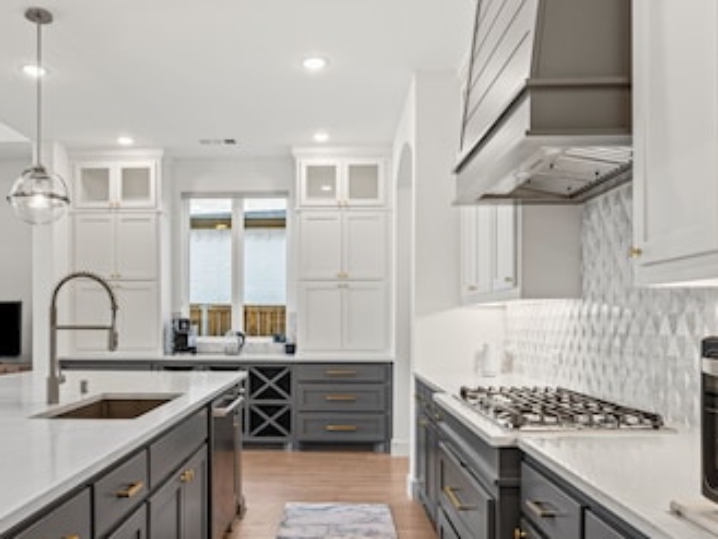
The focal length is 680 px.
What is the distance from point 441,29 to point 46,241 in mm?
4242

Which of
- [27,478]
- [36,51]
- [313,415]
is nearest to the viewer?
[27,478]

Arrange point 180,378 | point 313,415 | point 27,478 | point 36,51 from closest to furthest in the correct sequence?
point 27,478
point 180,378
point 36,51
point 313,415

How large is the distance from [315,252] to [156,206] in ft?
5.41

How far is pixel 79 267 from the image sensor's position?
669cm

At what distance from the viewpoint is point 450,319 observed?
4648 mm

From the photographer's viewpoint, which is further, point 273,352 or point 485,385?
point 273,352

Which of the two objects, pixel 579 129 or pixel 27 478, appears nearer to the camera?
pixel 27 478

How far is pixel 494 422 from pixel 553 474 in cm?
49

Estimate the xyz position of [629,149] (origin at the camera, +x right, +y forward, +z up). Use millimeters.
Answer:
(755, 2028, 331)

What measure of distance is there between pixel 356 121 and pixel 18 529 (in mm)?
5066

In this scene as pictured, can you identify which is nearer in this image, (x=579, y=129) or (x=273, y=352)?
(x=579, y=129)

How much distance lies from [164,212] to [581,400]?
510cm

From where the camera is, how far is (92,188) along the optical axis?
6.74 m

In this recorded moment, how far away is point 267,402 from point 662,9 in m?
5.26

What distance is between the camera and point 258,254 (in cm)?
724

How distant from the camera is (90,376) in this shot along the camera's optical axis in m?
3.49

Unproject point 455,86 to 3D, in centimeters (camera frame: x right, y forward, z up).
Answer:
(62, 472, 120)

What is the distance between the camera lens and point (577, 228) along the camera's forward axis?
10.3 ft

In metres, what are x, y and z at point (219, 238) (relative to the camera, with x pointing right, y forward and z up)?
(-1.51, 7.27, 0.32)

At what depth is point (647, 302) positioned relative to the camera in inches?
98.4

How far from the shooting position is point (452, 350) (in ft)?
15.2

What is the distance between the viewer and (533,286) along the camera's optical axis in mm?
3142
